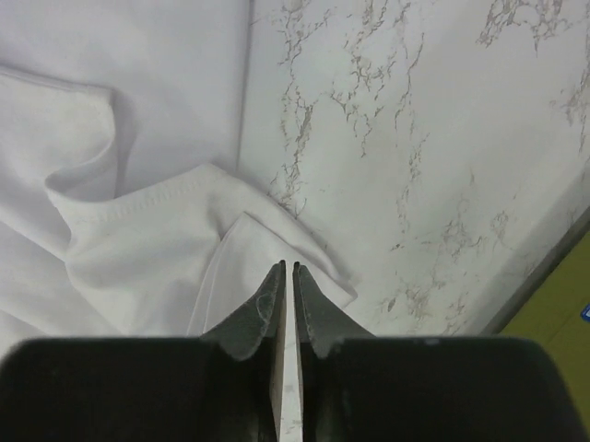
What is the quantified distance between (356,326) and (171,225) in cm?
18.6

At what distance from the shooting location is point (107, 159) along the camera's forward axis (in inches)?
8.83

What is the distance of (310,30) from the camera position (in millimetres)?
244

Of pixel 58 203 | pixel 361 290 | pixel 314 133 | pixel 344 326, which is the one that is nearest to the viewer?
pixel 344 326

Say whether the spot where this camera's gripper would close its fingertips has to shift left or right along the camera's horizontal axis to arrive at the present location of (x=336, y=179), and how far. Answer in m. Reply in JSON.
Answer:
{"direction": "right", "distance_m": 0.036}

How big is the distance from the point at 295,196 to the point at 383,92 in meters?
0.10

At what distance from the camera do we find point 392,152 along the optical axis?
0.924ft

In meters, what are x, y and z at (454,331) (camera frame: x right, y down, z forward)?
(0.156, 0.106, 0.348)

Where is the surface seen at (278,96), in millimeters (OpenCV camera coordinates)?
(-10, -88, 252)

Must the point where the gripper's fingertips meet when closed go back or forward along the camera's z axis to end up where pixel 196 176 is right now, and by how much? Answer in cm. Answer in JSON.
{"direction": "forward", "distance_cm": 8.3}

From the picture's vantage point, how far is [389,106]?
271mm

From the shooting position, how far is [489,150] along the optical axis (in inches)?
11.79

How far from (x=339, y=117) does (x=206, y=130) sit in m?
0.10

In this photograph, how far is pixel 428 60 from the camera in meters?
0.27

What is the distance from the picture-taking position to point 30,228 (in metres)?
0.23

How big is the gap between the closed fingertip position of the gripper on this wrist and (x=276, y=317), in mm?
57

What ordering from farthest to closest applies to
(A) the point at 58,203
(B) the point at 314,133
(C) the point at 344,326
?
1. (B) the point at 314,133
2. (A) the point at 58,203
3. (C) the point at 344,326

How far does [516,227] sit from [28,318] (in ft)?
1.30

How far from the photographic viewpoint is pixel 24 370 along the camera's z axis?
0.107 ft

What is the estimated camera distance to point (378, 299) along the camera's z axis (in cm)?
31.9

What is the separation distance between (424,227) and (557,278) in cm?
12.9

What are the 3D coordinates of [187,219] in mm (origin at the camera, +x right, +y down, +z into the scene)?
(-72, -2, 244)

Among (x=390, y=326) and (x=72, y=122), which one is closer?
(x=72, y=122)

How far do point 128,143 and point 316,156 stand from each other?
131mm

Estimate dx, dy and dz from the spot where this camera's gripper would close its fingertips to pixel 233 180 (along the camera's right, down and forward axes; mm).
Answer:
(-40, -50, 104)

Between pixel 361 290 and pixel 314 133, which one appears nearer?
pixel 314 133

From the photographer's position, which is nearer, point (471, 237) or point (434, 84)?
point (434, 84)
